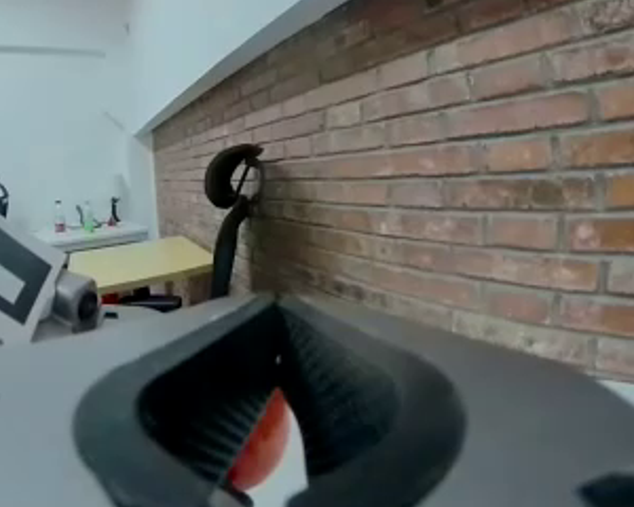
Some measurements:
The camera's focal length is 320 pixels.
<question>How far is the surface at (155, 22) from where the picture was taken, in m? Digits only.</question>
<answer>1.203</answer>
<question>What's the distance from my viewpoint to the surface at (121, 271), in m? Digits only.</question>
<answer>1.099</answer>
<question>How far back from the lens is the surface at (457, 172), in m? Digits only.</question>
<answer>0.492</answer>
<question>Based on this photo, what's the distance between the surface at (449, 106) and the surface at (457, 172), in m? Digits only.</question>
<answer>0.109</answer>
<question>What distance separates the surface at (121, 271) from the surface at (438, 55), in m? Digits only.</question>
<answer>1.203</answer>
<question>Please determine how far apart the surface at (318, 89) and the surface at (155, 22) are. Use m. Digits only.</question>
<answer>1.239</answer>
